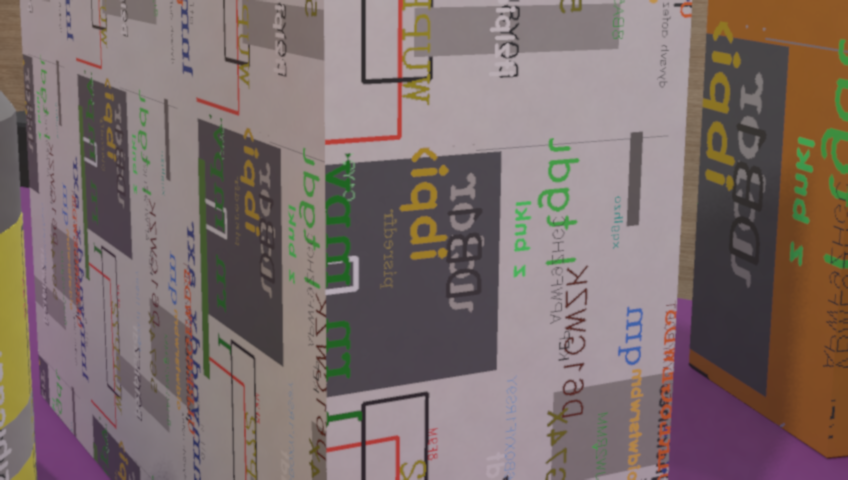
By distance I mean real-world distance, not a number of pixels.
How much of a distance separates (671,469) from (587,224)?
115 mm

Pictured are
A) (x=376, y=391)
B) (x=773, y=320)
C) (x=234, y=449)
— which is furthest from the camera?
(x=773, y=320)

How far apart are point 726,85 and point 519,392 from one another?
16.3 centimetres

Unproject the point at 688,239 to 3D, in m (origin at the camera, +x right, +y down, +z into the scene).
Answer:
(0.479, -0.001, 2.555)

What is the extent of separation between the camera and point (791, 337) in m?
0.317

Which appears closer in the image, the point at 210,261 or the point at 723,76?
the point at 210,261

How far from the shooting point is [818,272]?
1.001 ft

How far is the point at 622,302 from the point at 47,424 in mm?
167

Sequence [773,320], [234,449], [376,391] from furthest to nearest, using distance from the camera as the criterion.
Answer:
[773,320]
[234,449]
[376,391]

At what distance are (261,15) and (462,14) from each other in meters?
0.029

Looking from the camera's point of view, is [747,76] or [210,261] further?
[747,76]

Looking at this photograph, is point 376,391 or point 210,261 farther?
point 210,261

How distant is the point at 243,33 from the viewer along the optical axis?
200 millimetres

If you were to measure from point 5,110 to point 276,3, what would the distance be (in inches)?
1.58

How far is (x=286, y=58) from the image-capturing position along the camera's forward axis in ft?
0.614

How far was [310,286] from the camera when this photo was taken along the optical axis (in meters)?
0.187

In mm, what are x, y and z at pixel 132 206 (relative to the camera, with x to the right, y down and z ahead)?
(-53, -6, 257)

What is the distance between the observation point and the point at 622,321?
0.207m

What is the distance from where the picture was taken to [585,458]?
0.209 m

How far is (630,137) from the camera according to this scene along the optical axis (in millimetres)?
202

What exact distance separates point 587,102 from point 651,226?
22 mm

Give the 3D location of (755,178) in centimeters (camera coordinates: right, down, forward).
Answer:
(7.8, -1.4, 33.0)

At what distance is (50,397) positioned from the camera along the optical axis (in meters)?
0.332
